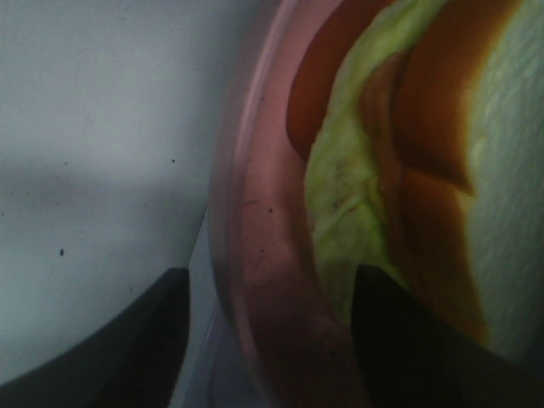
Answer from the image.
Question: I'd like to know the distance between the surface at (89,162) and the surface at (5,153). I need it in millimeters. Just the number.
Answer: 28

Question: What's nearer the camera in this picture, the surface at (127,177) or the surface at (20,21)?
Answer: surface at (20,21)

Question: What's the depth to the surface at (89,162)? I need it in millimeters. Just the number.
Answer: 168

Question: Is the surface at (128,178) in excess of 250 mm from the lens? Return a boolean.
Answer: false

